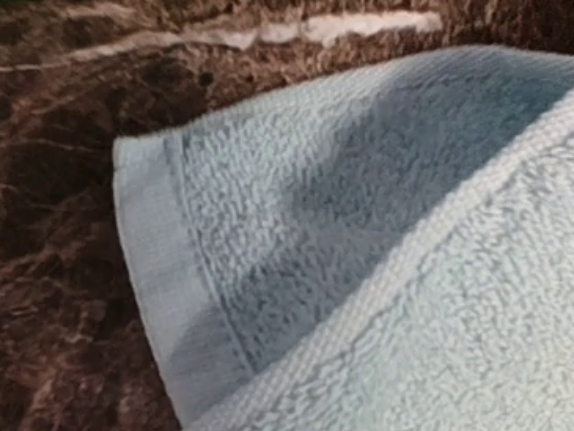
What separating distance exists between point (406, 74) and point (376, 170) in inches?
0.95

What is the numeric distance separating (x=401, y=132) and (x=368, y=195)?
0.01 metres

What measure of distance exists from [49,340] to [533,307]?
107mm

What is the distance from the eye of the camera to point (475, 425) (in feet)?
0.32

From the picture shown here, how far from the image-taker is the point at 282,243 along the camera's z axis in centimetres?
10.2

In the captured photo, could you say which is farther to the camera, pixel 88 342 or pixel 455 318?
pixel 88 342

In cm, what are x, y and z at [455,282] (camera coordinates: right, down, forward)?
(3.0, 1.1, 9.2)

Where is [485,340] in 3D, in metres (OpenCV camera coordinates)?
(0.037, 0.023, 0.095)

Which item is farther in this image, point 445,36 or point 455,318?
point 445,36

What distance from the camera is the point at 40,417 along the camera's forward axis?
4.63 inches

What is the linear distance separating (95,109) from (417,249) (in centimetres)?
7.6

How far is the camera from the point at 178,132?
0.11 metres

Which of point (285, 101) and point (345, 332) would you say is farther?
point (285, 101)

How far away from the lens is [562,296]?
0.10 metres

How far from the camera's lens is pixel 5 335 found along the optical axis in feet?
0.38

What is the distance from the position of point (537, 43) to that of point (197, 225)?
0.09m

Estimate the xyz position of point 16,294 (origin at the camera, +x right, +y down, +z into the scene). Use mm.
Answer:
(-64, 18, 116)

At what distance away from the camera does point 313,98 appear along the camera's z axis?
0.11 meters

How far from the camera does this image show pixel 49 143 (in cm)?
11.4

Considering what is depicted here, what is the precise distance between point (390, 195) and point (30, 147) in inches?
3.17

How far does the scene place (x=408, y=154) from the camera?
10.6cm
